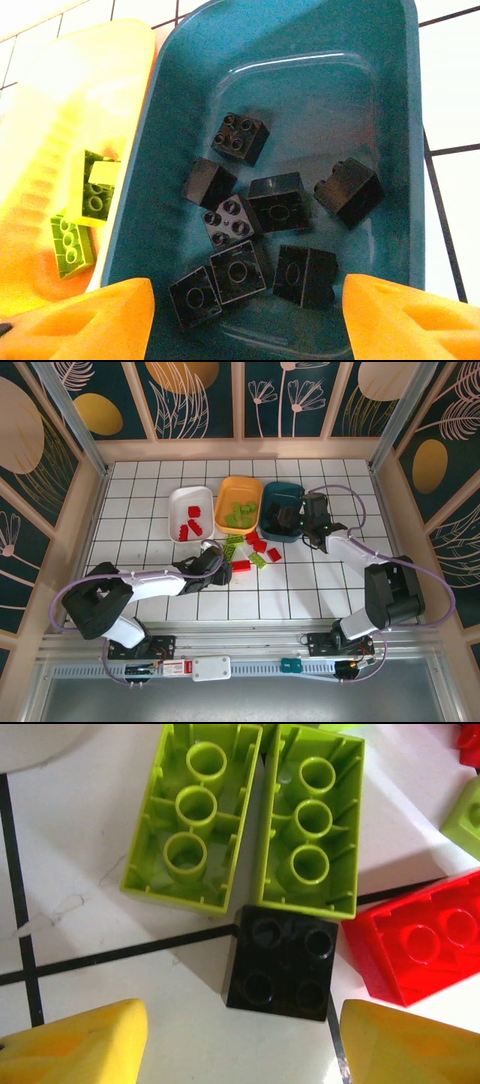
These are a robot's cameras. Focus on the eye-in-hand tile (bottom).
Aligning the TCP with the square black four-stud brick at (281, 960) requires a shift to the right.
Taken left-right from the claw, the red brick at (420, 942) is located 59 mm to the right.
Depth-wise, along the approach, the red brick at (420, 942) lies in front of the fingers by 13 mm.
